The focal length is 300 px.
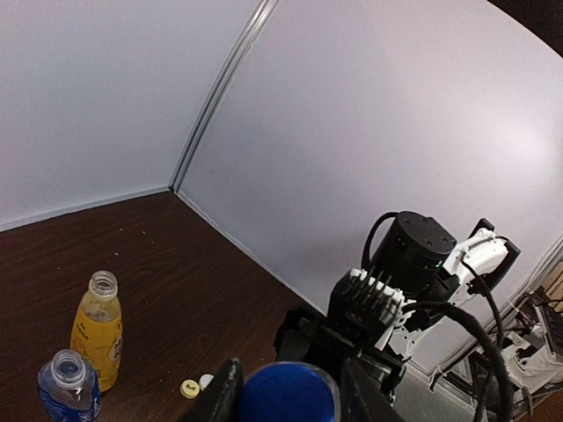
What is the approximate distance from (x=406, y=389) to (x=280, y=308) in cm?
40.8

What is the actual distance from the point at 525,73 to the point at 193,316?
37.05 inches

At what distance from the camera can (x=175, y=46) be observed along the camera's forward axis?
1.869ft

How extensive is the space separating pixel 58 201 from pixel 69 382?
0.53 meters

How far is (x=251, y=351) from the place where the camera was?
1.795ft

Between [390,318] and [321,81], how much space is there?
27.37 inches

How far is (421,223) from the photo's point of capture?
24.3 centimetres

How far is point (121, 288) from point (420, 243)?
519mm

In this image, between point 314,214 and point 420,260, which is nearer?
point 420,260

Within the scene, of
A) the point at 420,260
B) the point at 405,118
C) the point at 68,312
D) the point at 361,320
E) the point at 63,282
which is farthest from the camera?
the point at 405,118

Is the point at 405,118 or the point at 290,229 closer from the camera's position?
the point at 405,118

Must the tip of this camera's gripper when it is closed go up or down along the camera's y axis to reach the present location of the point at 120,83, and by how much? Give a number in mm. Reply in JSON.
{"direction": "up", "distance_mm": 344}

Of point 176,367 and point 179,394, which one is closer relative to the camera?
point 179,394

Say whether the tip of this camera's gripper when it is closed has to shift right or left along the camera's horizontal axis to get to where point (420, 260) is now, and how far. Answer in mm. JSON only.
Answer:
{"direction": "right", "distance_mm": 101}

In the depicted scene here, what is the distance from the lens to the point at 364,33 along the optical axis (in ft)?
2.07

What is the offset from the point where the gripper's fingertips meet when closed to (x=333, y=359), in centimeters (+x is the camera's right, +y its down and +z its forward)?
(2.9, 4.2, 9.3)

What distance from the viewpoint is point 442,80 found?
59.1 centimetres

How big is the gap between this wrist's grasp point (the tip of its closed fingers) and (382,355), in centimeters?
12.4

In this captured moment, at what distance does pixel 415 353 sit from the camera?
0.76 meters

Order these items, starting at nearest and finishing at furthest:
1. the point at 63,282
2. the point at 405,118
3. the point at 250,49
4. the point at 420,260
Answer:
the point at 420,260
the point at 63,282
the point at 405,118
the point at 250,49

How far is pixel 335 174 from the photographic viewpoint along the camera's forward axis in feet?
2.43

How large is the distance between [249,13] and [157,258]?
69.3 centimetres

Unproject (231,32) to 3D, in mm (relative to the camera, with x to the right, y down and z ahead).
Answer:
(-158, -514, 692)

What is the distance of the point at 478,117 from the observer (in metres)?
0.58

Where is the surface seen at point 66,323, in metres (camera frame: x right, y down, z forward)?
(-0.362, 0.168, 0.366)

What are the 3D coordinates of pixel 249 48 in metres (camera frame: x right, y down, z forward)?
(-0.115, -0.493, 0.749)

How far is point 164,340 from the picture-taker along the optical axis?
459mm
